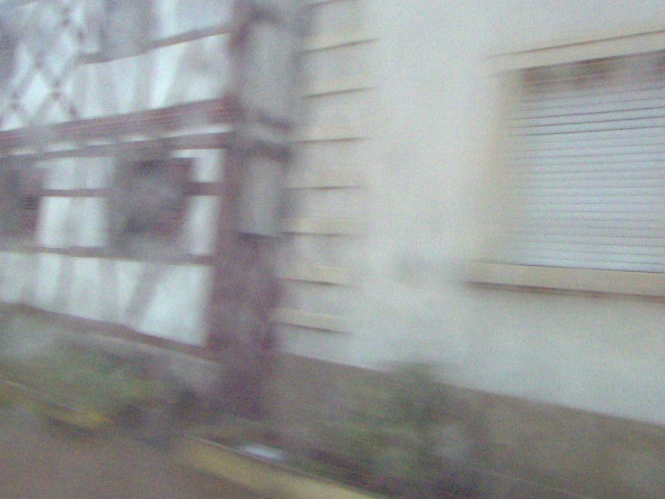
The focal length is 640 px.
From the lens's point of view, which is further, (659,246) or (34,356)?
(34,356)

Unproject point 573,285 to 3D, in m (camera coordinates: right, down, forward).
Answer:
(1.49, 0.22, 3.96)

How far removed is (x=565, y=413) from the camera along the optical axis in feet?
12.9

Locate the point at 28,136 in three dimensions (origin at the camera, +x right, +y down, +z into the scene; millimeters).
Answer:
(-4090, -1458, 8796)

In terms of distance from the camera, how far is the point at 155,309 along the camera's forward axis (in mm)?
6866

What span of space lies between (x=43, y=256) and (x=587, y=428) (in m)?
7.02

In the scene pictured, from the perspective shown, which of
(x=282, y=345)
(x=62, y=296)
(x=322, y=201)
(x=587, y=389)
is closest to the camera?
(x=587, y=389)

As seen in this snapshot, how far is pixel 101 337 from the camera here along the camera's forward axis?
24.0 ft

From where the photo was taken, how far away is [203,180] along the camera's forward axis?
673 centimetres

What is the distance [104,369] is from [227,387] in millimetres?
1404

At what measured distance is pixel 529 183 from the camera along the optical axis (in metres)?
4.43

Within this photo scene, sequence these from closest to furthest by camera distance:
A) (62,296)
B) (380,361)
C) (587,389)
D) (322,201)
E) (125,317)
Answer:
(587,389), (380,361), (322,201), (125,317), (62,296)

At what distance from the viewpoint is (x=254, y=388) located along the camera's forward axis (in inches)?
235

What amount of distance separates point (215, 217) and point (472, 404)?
11.2ft

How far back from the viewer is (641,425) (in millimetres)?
3643

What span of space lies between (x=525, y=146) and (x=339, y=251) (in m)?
1.61

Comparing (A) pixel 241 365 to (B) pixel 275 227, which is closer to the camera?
(A) pixel 241 365

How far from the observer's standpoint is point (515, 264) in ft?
14.4

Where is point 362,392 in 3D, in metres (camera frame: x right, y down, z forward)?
(0.20, 0.92, 4.23)

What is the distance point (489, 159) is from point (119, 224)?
4674mm

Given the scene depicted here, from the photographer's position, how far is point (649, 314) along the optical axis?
12.3 feet

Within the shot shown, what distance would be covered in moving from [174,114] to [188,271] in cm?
165

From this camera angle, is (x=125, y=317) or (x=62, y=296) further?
(x=62, y=296)
